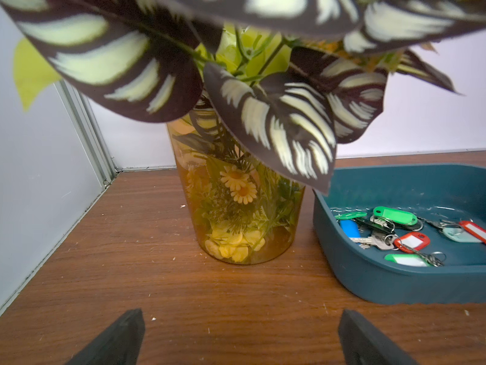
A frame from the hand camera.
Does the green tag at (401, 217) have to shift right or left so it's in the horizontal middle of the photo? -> left
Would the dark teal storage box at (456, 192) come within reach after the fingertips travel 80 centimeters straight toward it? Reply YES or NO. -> YES
